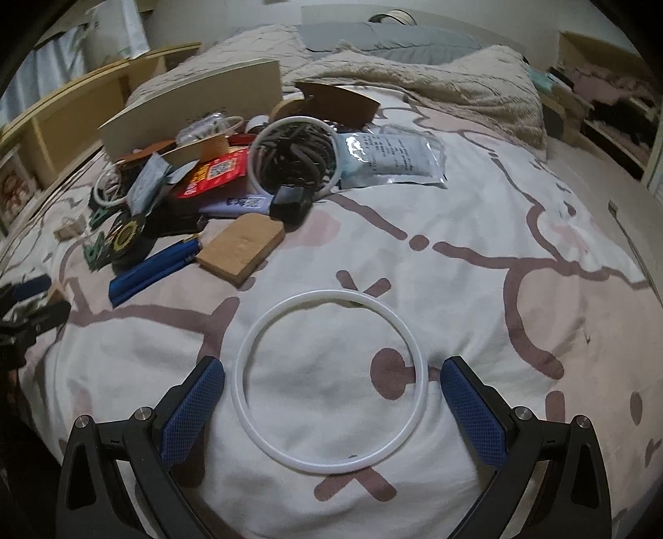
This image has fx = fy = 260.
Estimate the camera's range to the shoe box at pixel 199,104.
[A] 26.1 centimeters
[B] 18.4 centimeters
[A] 26.1 centimeters
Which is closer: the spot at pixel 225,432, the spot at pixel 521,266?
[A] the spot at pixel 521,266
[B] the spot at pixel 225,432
[B] the spot at pixel 225,432
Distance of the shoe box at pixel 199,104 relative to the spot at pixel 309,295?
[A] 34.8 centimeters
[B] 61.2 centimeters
[A] 34.8 centimeters
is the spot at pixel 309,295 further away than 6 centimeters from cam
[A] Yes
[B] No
[A] Yes
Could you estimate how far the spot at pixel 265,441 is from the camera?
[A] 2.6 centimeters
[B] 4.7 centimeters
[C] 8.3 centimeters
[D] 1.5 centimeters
[C] 8.3 centimeters
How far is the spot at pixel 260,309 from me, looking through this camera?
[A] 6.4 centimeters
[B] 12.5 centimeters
[B] 12.5 centimeters
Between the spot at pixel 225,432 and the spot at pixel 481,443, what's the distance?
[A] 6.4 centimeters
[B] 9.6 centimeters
[B] 9.6 centimeters
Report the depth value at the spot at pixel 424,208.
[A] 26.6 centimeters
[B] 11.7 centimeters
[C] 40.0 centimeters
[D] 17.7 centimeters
[D] 17.7 centimeters
